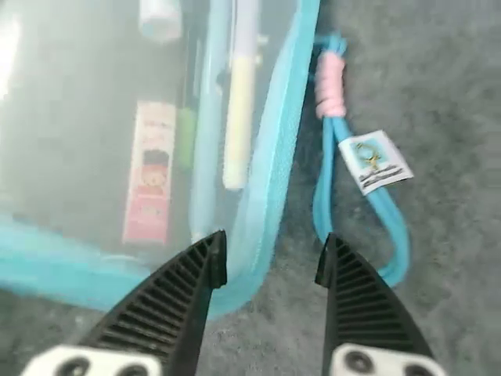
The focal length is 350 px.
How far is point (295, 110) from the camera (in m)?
0.16
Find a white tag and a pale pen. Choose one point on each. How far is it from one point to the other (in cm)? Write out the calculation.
White tag: at (374, 162), depth ≈ 18.6 cm
Pale pen: at (239, 94), depth ≈ 17.8 cm
Difference across the image ≈ 7.8 cm
Depth difference = 18.6 - 17.8 = 0.8 cm
Straight-line distance = sqrt(difference across the image^2 + depth difference^2) = sqrt(7.8^2 + 0.8^2) = 7.8 cm
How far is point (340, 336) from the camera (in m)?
0.08
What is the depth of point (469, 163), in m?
0.20
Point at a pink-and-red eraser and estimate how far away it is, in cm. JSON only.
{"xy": [149, 168], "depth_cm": 17.8}
